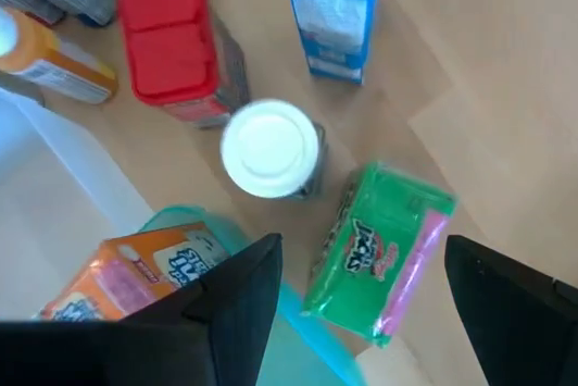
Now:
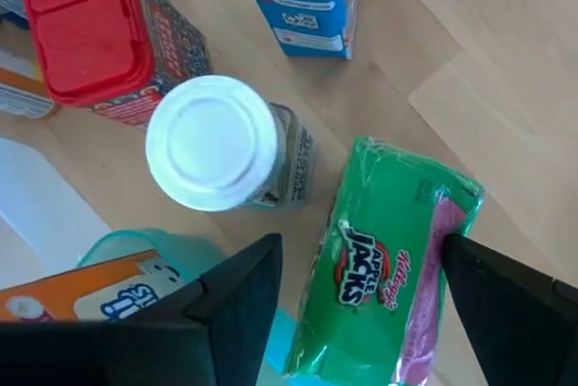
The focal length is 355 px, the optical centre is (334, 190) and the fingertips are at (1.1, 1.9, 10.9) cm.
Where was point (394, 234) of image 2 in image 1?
[389, 230]
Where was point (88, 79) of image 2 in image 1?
[168, 87]
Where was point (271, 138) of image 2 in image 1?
[314, 151]
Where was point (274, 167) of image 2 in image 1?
[312, 173]
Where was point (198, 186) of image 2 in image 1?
[258, 179]
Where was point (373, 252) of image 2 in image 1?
[371, 239]
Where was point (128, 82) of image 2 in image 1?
[197, 91]
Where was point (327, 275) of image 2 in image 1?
[341, 248]
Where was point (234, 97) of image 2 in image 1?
[292, 119]
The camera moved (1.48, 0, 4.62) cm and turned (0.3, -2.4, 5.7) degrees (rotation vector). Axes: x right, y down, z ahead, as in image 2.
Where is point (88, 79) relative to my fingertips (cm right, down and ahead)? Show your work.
In image 1: (168, 87)
Lens distortion: small
Without the rotation = (168, 87) rotated by (-0.3, 2.4, -5.7) degrees = (177, 107)
Disparity in x = 177 − 88 = 89 px
Pixels from centre = 177 − 334 = -157 px
Depth = (focal length × move right − pixels from centre × move ahead) ÷ disparity = (355 × 1.48 − (-157) × 4.62) ÷ 89 = (525.4 − (-725.34)) ÷ 89 = 1250.74 ÷ 89 = 14.1 cm
Right of the camera = (x − centre x) × depth ÷ focal length = (88 − 334) × 14.1 ÷ 355 = -9.8 cm
Down from the camera = (y − centre y) × depth ÷ focal length = (79 − 190) × 14.1 ÷ 355 = -4.4 cm
From the fingertips = (right, down, depth) − fingertips = (-9.8, -4.4, 14.1) − (1.1, 1.9, 10.9) = (-10.9, -6.3, 3.2) cm
Between the fingers? no
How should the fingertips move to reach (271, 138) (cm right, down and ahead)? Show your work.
In image 1: (314, 151)
Lens distortion: small
Without the rotation = (314, 151) rotated by (-0.3, 2.4, -5.7) degrees = (325, 154)
Disparity in x = 325 − 271 = 54 px
Pixels from centre = 325 − 334 = -9 px
Depth = (focal length × move right − pixels from centre × move ahead) ÷ disparity = (355 × 1.48 − (-9) × 4.62) ÷ 54 = (525.4 − (-41.58)) ÷ 54 = 566.98 ÷ 54 = 10.5 cm
Right of the camera = (x − centre x) × depth ÷ focal length = (271 − 334) × 10.5 ÷ 355 = -1.9 cm
Down from the camera = (y − centre y) × depth ÷ focal length = (138 − 190) × 10.5 ÷ 355 = -1.5 cm
From the fingertips = (right, down, depth) − fingertips = (-1.9, -1.5, 10.5) − (1.1, 1.9, 10.9) = (-3.0, -3.4, -0.4) cm
Between the fingers? no
